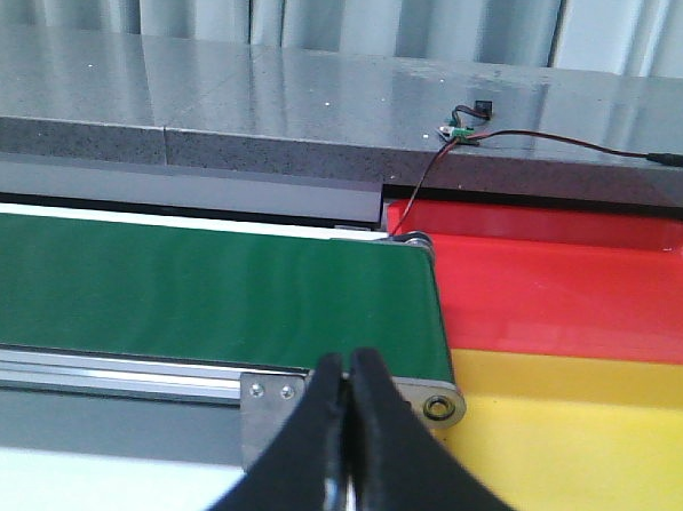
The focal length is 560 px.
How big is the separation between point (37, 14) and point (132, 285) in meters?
1.076

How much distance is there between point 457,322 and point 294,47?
825mm

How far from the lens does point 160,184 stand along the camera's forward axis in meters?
0.598

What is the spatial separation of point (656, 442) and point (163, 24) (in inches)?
43.56

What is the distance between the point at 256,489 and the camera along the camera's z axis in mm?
69

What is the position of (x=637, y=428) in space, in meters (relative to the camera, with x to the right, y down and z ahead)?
(0.188, 0.109, 0.362)

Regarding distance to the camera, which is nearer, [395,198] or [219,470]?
[219,470]

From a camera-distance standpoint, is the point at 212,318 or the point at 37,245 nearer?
the point at 212,318

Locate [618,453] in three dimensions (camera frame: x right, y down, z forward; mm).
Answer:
(166, 118, 343)

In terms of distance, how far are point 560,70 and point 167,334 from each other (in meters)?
1.030

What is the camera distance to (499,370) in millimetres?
376

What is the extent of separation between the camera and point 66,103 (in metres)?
0.612

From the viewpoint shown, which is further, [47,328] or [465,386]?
[465,386]

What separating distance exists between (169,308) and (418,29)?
986 millimetres

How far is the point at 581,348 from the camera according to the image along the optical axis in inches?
17.22

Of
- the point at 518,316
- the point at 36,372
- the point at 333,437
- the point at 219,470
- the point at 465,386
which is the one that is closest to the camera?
the point at 333,437

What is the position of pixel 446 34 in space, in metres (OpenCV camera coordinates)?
(0.215, -0.451, 1.145)

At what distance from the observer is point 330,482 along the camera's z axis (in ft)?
0.231

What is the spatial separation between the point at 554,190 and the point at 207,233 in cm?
34.9

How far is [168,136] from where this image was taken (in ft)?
1.833

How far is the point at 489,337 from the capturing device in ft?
1.443

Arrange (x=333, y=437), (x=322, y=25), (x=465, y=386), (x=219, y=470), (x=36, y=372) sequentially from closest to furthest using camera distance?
(x=333, y=437) → (x=36, y=372) → (x=219, y=470) → (x=465, y=386) → (x=322, y=25)

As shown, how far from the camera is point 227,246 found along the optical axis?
0.400m
